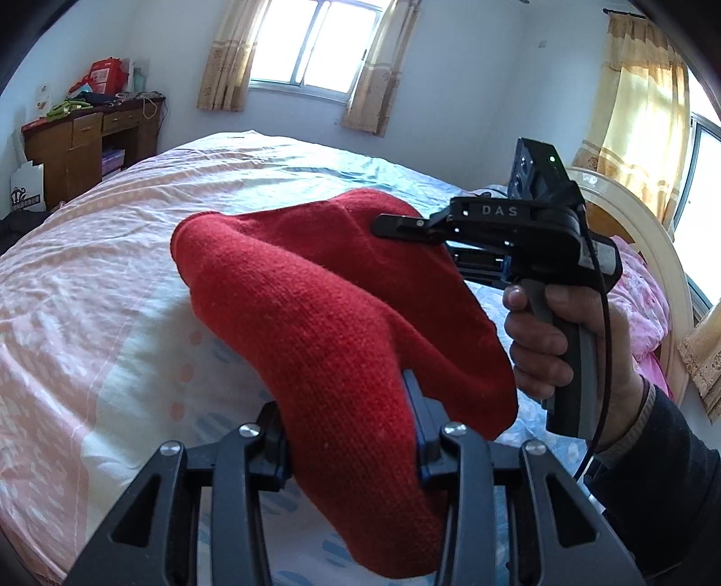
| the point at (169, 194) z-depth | 14 in |
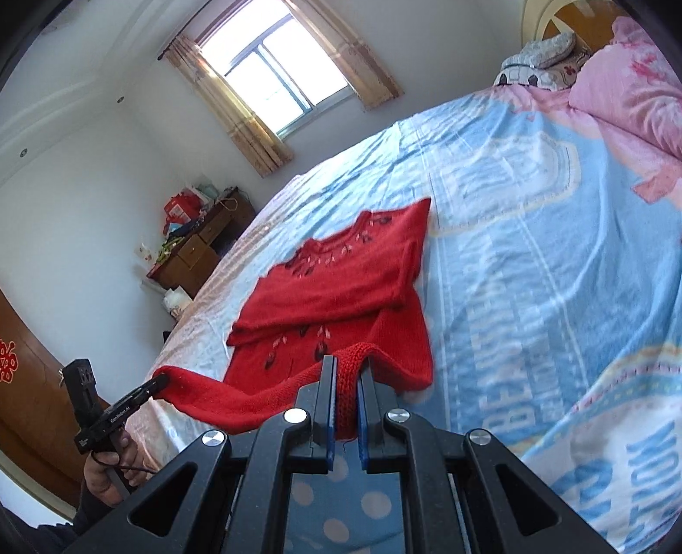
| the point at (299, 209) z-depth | 37 in |
